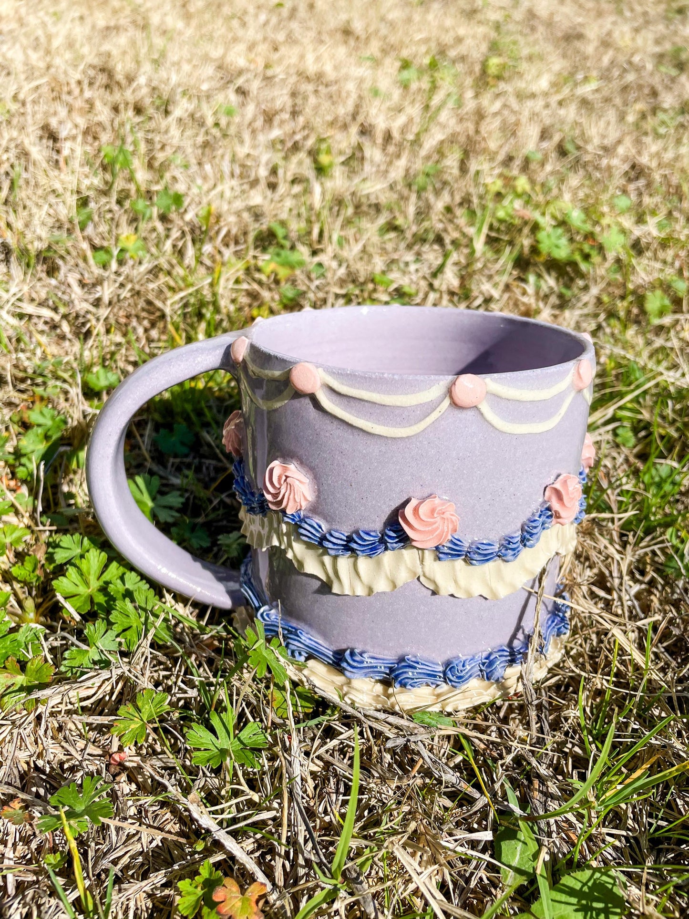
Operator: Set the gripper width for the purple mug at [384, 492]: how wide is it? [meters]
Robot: Looks like 0.120 meters.
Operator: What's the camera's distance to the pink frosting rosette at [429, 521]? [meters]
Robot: I'd estimate 0.240 meters.
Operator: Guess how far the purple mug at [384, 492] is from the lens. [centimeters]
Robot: I'd estimate 24.2 centimeters.
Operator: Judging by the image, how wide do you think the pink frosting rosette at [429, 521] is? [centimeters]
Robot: Somewhere near 1.3 centimeters.
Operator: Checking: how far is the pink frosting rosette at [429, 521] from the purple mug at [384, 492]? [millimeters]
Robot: They're about 12 millimeters apart.
